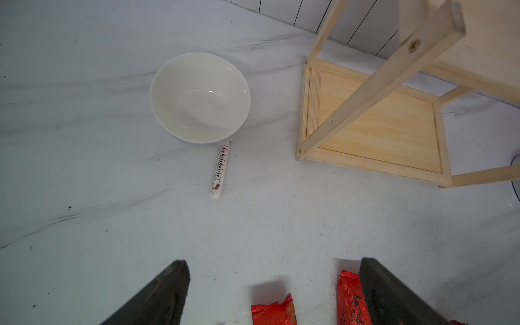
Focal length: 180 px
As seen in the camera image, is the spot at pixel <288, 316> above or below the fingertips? below
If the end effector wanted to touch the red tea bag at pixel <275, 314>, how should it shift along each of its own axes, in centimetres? right 1 cm, down 17 cm, forward 6 cm
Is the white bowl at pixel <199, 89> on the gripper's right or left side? left
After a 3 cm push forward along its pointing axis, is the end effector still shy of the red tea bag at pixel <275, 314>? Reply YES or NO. YES
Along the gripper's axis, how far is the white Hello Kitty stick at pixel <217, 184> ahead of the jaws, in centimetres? 15 cm
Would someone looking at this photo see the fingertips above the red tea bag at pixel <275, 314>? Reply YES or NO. YES
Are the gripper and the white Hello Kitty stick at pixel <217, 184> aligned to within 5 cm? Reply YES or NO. NO
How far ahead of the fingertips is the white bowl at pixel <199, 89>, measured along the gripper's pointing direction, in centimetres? 23 cm
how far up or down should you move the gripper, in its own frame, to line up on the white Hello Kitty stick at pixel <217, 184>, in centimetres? down 5 cm
